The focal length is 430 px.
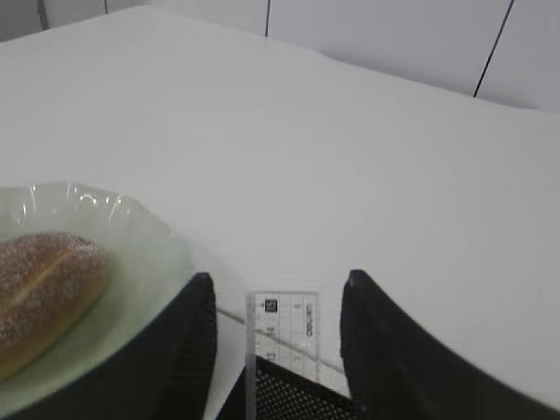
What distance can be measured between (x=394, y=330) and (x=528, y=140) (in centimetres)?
62.6

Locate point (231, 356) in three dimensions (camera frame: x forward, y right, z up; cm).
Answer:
(30.1, -3.5, -11.4)

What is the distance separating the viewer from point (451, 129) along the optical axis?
0.614 meters

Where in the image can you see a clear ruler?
(285, 325)

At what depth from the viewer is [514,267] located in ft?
1.313

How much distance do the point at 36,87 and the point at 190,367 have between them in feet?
2.028

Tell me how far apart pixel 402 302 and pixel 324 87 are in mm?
424

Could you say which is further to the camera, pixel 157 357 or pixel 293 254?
pixel 293 254

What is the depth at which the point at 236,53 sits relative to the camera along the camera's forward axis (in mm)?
769

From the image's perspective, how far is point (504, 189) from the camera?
504 mm

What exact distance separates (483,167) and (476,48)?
0.949 ft

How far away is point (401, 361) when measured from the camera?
0.076 m

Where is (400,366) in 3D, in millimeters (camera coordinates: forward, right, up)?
(74, 20, -30)

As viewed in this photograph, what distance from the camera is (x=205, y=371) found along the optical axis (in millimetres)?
103

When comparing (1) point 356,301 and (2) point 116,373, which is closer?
(2) point 116,373

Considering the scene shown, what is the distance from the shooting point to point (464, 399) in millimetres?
64

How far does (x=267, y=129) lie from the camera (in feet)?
1.843

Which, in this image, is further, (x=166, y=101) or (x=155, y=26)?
(x=155, y=26)
